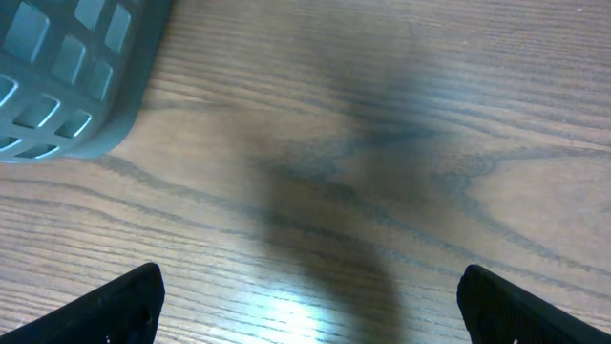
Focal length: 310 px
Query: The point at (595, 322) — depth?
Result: 172 mm, roughly.
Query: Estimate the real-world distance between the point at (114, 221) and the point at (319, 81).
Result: Approximately 169 mm.
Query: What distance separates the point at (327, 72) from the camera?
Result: The depth is 213 mm.
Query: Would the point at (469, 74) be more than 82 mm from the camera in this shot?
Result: yes
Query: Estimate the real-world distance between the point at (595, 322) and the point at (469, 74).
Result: My estimate is 162 mm.
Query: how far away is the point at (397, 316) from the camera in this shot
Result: 182 mm from the camera.
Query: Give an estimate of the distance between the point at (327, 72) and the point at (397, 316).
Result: Close to 162 mm.
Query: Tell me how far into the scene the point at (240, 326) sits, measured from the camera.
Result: Roughly 189 mm.
